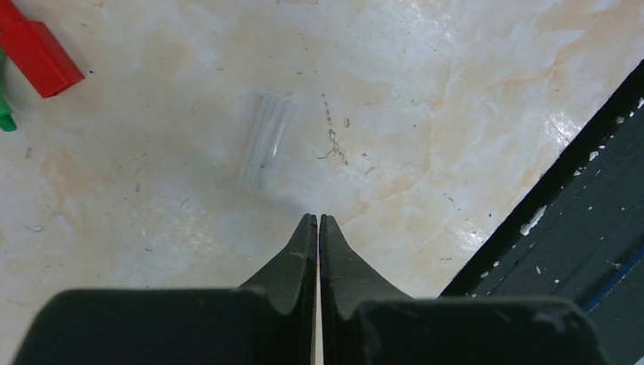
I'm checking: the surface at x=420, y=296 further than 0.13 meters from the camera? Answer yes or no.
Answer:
Yes.
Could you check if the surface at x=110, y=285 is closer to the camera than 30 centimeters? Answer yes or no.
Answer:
Yes.
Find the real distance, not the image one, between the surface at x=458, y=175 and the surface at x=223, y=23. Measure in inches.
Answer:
4.7 inches.
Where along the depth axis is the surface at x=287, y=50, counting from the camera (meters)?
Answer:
0.148 meters.
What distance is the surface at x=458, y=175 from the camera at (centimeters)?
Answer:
17.5 centimeters.
